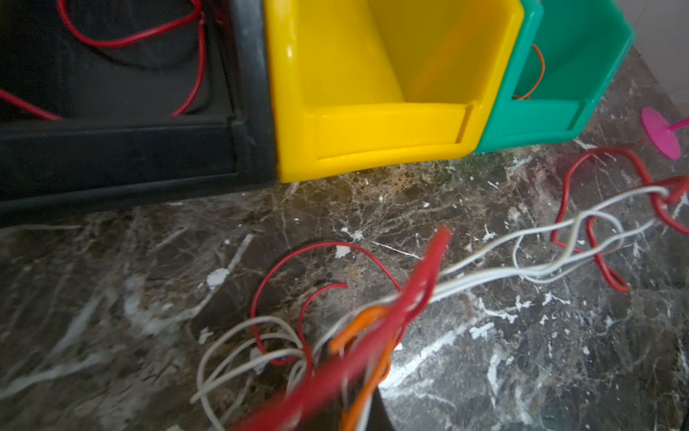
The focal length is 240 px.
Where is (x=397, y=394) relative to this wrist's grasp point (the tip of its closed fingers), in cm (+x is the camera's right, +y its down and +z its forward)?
(2.8, 3.5, 2.8)

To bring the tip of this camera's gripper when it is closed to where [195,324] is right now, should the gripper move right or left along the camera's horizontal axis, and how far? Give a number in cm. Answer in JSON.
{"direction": "left", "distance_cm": 6.3}

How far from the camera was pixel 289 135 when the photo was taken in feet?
0.311

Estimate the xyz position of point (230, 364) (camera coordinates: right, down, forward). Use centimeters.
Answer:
(-4.8, 6.1, 10.5)

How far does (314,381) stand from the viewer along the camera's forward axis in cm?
7.2

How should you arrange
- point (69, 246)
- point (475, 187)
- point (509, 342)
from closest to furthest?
point (69, 246) < point (509, 342) < point (475, 187)

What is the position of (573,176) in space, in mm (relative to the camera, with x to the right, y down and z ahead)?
(224, -35, 232)

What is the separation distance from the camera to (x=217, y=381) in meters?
0.101

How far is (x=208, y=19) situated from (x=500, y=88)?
0.171 m

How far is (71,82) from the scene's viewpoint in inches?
4.43

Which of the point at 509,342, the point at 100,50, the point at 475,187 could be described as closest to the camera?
the point at 100,50

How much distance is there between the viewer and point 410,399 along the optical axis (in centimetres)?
12.5

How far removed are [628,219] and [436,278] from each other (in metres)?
0.255

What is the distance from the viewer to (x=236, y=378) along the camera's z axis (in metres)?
0.104

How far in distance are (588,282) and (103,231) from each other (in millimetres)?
319

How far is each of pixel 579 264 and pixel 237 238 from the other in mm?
260

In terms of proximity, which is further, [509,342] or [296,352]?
[509,342]

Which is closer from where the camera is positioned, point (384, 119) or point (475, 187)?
point (384, 119)

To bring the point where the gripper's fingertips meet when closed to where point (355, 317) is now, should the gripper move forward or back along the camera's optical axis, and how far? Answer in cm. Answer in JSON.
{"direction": "forward", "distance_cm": 2.6}

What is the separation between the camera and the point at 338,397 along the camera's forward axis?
70 millimetres

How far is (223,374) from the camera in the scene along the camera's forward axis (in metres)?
0.103

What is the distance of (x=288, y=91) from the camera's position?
8.6 centimetres

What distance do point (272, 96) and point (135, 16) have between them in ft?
0.382

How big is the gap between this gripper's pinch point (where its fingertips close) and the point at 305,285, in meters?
0.038

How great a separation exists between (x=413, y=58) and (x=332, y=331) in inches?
6.75

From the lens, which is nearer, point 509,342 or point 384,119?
point 384,119

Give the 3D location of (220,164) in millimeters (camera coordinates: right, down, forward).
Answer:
(-46, -18, 91)
